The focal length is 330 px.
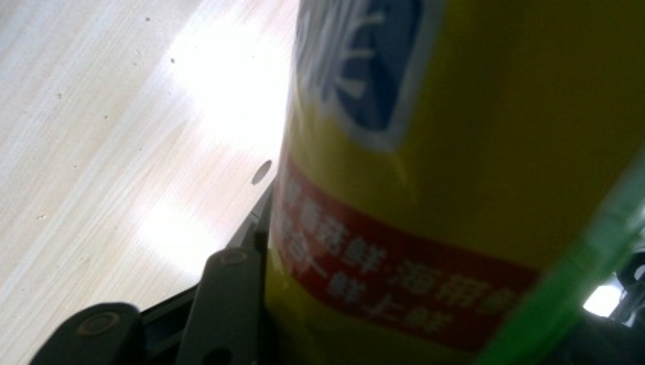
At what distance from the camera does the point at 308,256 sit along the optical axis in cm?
6.2

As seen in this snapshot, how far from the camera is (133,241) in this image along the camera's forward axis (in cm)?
31.9

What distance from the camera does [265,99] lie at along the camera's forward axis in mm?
391

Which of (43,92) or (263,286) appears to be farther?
(43,92)

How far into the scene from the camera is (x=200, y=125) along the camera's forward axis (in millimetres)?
306

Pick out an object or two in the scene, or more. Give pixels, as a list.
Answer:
- red band (416, 259)

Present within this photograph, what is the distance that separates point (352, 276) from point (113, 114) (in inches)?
8.30

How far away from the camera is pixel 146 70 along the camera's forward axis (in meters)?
0.208

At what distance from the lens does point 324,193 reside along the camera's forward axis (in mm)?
58

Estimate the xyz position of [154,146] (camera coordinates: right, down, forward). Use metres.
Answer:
(-0.133, -0.030, 0.262)

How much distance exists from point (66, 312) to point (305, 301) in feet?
1.090

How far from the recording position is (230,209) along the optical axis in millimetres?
517

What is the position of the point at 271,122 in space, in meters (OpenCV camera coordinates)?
(-0.069, -0.084, 0.454)

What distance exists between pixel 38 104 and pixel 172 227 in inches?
9.30

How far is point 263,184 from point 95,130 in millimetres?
395

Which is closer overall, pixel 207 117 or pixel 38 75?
pixel 38 75

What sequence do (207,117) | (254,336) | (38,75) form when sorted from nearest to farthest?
(254,336) < (38,75) < (207,117)

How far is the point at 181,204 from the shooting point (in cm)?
36.7
